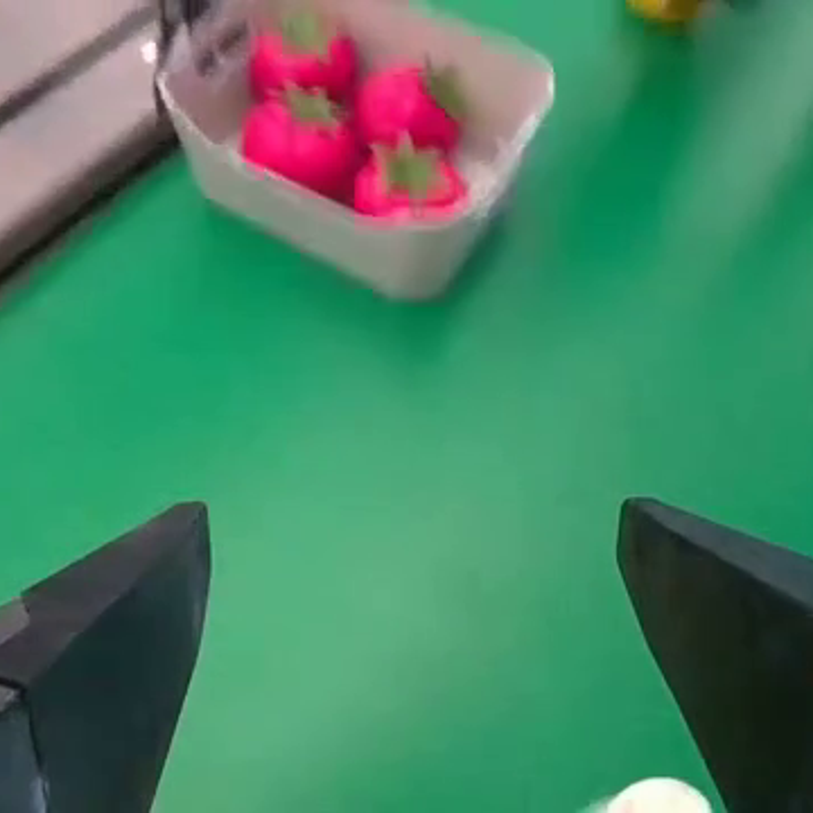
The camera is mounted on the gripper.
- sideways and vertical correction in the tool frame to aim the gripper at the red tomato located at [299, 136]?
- 3.6 centimeters to the left, then 6.2 centimeters up.
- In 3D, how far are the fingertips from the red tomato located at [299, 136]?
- 35.1 centimeters.
